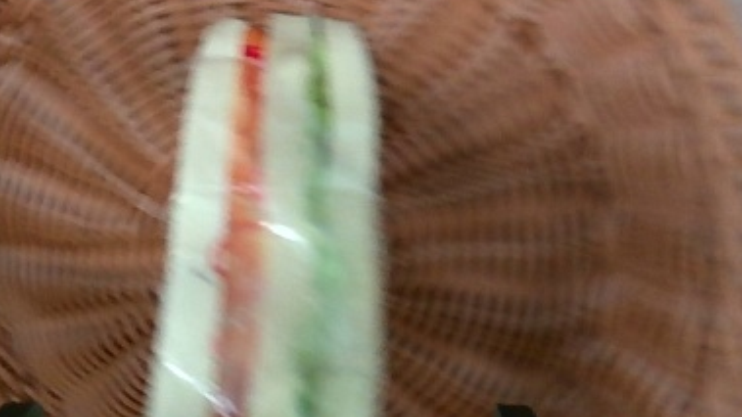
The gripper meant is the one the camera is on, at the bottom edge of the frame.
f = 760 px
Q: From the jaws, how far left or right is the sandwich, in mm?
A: 1 to the left
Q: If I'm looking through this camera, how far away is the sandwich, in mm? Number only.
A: 162
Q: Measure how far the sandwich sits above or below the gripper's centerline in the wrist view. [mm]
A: 12 up
